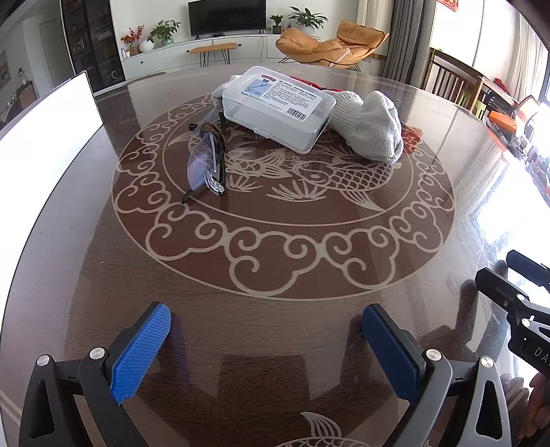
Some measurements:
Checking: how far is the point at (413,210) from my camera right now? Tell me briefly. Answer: Approximately 6.6 in.
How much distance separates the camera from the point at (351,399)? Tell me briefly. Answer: 3.4 in.
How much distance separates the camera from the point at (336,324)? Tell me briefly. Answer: Roughly 4.4 in.
